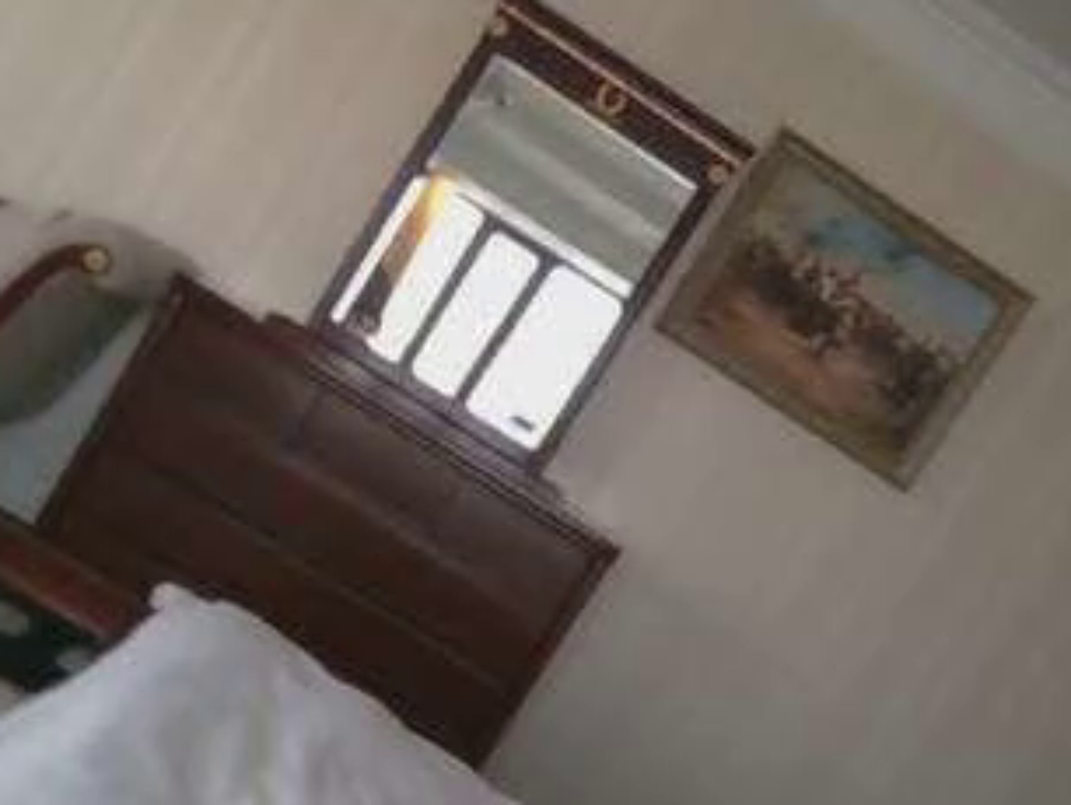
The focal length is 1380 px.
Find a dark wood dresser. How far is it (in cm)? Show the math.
Location: (253, 474)
Edge pixels: (113, 397), (552, 652)
Size in the image = √((552 - 113)² + (652 - 397)²) = 508 px
True size ≈ 114.0 cm
Distance from the camera = focal length × true size / size in the image = 1380 × 114.0 / 508 = 309.7 cm
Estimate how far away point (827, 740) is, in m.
3.76
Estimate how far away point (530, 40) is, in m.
3.38
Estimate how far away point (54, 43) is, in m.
3.37
